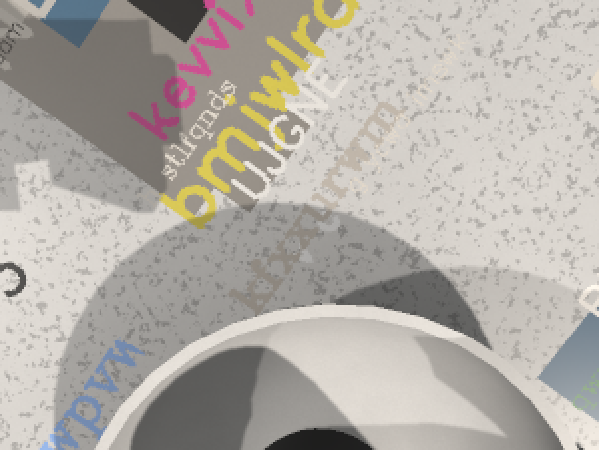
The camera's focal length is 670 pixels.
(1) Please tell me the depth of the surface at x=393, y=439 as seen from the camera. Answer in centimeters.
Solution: 19.4 centimeters.
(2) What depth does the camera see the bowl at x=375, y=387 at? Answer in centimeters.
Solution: 19.3 centimeters.
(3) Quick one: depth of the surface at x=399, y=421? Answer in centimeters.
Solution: 19.3 centimeters.
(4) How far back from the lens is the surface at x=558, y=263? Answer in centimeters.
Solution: 19.0 centimeters.
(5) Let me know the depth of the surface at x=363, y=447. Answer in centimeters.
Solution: 19.0 centimeters.
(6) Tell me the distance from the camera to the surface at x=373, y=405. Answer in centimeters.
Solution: 19.3 centimeters.
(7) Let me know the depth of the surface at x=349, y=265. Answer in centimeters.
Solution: 19.4 centimeters.
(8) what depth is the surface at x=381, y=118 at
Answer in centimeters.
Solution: 18.9 centimeters.
